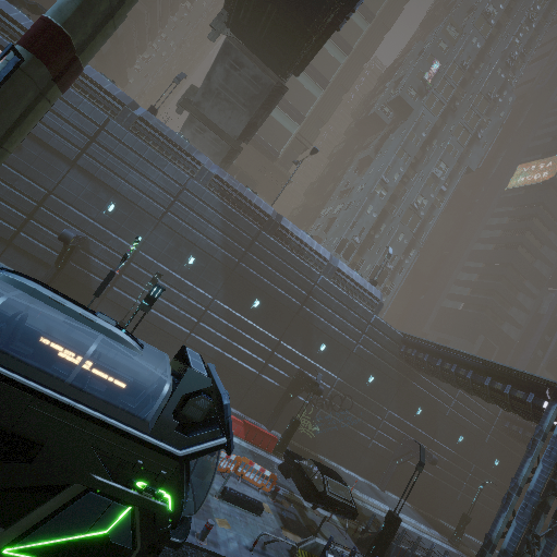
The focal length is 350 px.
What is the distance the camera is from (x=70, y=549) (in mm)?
7150

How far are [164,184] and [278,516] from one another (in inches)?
776

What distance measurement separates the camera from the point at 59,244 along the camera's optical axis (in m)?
21.5

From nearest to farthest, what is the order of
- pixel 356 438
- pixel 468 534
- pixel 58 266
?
pixel 58 266 < pixel 356 438 < pixel 468 534

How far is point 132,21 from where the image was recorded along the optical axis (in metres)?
48.7

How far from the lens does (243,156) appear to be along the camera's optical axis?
1740 inches

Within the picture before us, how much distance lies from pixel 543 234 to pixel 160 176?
6120 cm

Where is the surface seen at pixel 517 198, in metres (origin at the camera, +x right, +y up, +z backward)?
(42.25, 14.18, -60.81)

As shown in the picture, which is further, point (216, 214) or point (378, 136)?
point (378, 136)

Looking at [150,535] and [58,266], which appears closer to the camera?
[150,535]

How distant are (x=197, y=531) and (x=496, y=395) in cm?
1891

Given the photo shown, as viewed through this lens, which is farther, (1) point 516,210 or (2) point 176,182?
(1) point 516,210

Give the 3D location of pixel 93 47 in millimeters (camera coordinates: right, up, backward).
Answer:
(-6038, 7543, -11148)

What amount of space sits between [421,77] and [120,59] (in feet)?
139

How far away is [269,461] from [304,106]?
4019cm

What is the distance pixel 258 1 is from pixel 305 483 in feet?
77.3

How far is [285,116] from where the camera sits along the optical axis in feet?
141

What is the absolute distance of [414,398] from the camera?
103ft

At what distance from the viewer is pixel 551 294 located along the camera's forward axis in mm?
56133

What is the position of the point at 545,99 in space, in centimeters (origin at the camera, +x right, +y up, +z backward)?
(5309, 3565, -6751)

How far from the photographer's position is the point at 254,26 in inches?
766

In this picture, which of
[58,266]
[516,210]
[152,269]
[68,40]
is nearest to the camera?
[68,40]

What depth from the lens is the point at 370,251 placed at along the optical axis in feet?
153
